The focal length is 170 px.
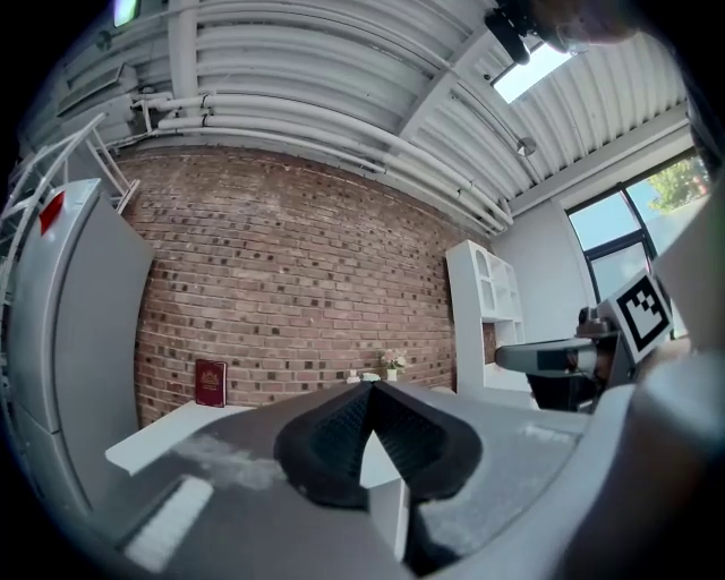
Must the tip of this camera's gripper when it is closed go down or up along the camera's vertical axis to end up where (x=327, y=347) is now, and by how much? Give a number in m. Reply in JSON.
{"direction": "down", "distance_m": 0.249}

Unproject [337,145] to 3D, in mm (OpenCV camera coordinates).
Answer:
(-217, -1109, 1035)

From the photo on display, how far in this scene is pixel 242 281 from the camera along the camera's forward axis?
79.7 cm

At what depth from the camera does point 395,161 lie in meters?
1.17

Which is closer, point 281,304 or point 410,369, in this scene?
point 281,304

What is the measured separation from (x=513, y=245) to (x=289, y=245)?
8.280 ft

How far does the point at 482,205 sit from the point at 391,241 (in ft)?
4.26

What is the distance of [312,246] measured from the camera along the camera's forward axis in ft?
3.31

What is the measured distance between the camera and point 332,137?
37.98 inches

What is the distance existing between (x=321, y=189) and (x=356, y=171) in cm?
43.0

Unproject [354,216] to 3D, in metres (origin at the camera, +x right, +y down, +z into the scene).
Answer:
(-0.088, -0.561, 1.193)

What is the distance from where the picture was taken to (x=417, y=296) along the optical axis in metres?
1.26

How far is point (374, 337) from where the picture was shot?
3.400 feet

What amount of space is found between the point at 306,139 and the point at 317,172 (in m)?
0.27

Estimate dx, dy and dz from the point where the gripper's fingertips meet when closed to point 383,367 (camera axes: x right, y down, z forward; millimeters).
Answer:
(101, 415, 902)

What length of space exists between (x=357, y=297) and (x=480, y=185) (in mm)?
2029

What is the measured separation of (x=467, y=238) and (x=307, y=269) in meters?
1.84

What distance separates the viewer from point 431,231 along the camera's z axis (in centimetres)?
153.0

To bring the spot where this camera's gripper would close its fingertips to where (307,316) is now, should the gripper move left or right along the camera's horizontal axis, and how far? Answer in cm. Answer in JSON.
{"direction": "left", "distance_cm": 32.8}

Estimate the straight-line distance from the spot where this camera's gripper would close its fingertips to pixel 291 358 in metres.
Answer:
0.86

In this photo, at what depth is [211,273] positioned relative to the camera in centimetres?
72.8

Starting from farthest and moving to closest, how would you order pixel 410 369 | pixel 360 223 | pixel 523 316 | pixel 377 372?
pixel 523 316
pixel 360 223
pixel 410 369
pixel 377 372

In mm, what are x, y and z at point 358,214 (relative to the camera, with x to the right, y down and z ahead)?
(-56, -591, 1217)

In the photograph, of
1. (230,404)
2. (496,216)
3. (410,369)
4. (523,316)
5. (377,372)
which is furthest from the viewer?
(496,216)

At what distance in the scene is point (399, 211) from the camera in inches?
55.70

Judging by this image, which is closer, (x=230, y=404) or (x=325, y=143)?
(x=230, y=404)
